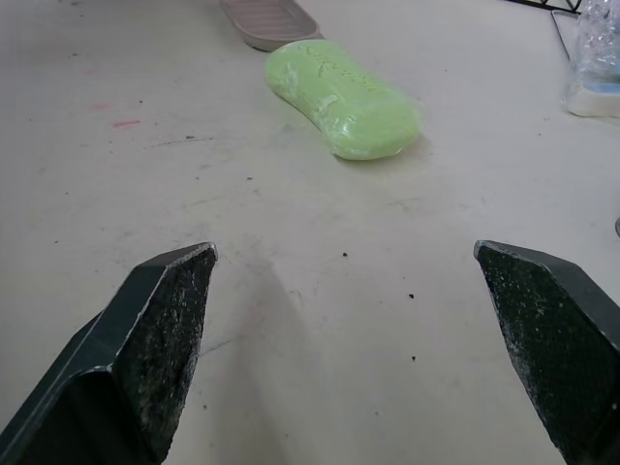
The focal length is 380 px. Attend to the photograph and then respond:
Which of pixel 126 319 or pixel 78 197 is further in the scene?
pixel 78 197

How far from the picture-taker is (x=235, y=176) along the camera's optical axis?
158 mm

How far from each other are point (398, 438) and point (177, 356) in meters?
0.060

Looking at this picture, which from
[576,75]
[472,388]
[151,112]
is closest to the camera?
[472,388]

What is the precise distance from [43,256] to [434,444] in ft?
0.422

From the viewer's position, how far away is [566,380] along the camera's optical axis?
6.7cm

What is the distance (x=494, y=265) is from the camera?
93 mm

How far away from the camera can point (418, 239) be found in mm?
147

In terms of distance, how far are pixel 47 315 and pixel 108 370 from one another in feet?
0.228

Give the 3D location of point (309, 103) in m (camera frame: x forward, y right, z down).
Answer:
(0.184, -0.001, -0.063)

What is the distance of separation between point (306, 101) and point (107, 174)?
96 mm

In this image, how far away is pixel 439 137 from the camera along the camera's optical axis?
20.1cm

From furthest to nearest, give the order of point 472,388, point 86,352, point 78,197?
point 78,197 > point 472,388 > point 86,352

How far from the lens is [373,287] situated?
129mm

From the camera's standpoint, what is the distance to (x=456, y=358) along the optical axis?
11.3cm

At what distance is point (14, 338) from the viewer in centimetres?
10.1

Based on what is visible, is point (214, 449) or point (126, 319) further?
point (214, 449)

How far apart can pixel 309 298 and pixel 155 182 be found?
0.078 m

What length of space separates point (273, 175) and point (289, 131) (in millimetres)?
36

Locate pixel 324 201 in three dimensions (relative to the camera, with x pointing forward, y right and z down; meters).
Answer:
(0.154, 0.005, -0.013)

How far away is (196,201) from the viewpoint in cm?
14.5

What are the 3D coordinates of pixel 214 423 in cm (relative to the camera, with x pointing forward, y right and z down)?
(9.4, -2.4, 4.7)

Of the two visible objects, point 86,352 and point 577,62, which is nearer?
point 86,352
